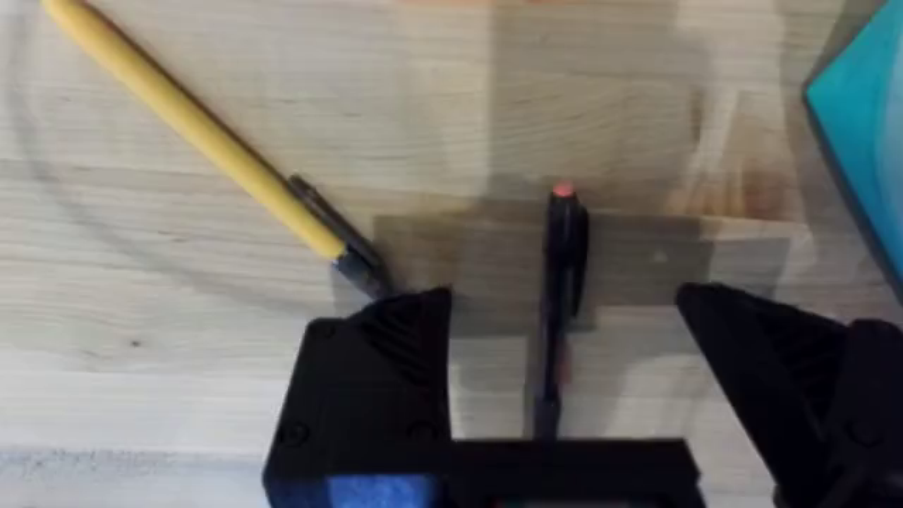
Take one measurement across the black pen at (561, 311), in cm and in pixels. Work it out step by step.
Actual size ≈ 1.4 cm
Edges: (541, 310), (576, 312)
Size in the image = √((576 - 541)² + (312 - 310)²) = 35 px
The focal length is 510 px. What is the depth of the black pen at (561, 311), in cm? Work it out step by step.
Distance = focal length · actual size / size in the image = 510 · 1.4 / 35 = 20.4 cm
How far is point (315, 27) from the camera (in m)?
0.159
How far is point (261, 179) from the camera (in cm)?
17.4
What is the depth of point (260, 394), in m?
0.226
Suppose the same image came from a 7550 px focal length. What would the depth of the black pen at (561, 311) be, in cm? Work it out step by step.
Distance = focal length · actual size / size in the image = 7550 · 1.4 / 35 = 302.0 cm
